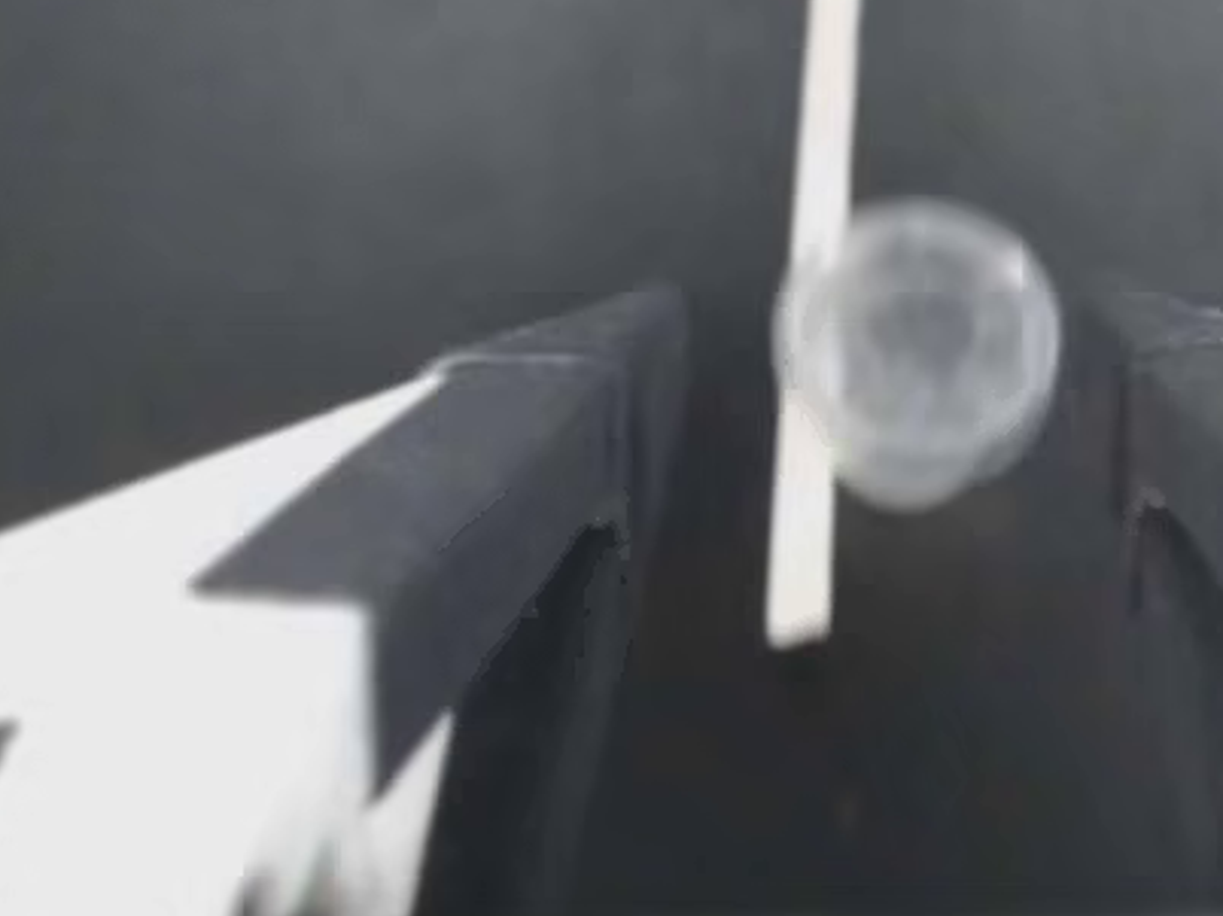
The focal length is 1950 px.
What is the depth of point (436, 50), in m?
0.361
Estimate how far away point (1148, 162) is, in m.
0.356
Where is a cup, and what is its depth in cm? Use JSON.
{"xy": [917, 345], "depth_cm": 31.3}
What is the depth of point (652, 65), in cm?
36.2
